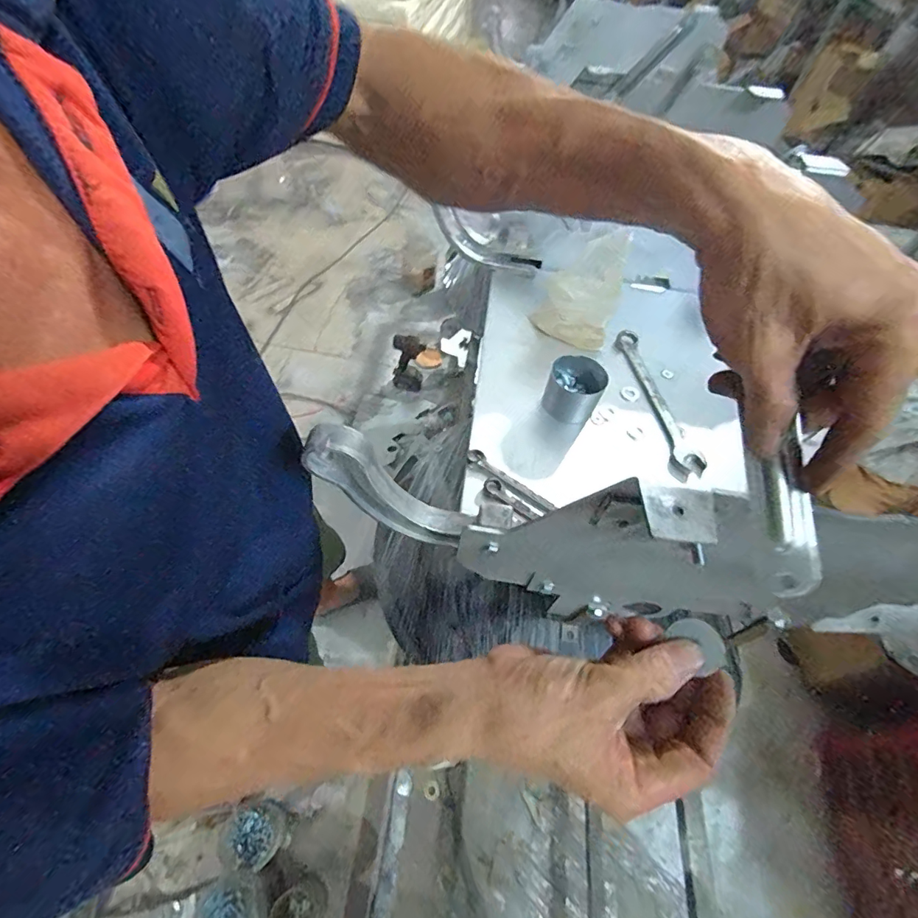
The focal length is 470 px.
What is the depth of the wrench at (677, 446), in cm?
58.9
